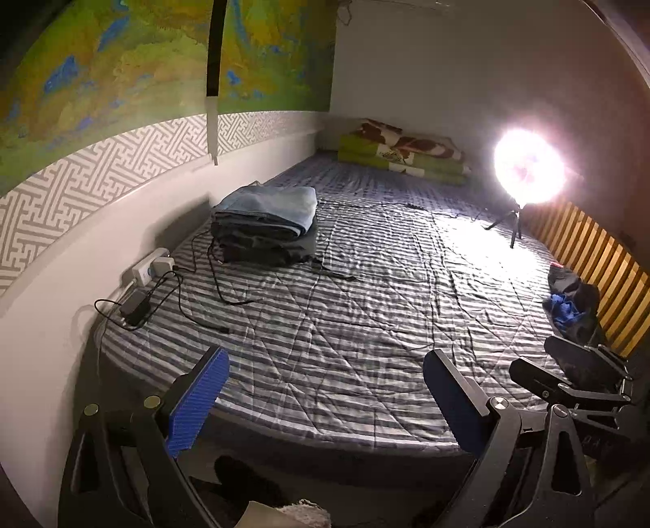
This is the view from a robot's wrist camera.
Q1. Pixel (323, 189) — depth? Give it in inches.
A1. 48.1

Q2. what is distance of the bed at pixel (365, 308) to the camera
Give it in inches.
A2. 22.9

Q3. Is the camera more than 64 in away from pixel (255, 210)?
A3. nope

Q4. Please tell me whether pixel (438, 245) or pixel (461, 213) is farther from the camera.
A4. pixel (461, 213)

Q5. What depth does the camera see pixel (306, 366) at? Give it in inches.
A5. 17.8

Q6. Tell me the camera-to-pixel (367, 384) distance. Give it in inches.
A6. 16.8

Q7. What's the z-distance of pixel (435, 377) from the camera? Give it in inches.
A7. 4.0

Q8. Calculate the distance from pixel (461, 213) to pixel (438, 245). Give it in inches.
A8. 18.6

